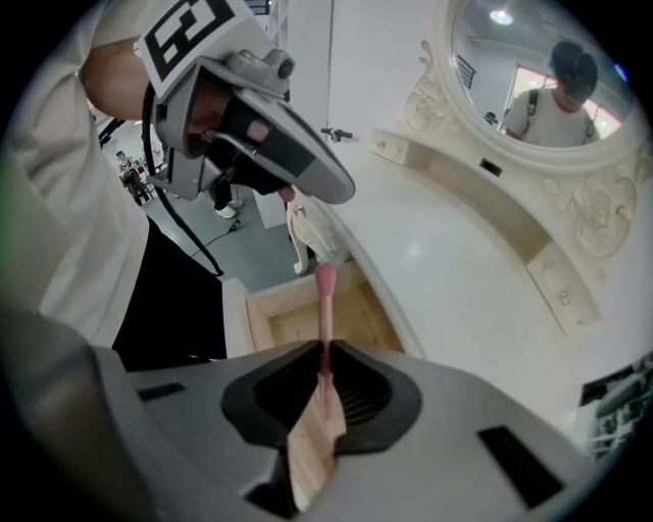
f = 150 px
<question>Locate any drawer and estimate the distance from the camera (millimetres).</question>
<answer><356, 314>, 256mm</answer>
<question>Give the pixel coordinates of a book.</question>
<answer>Not found</answer>
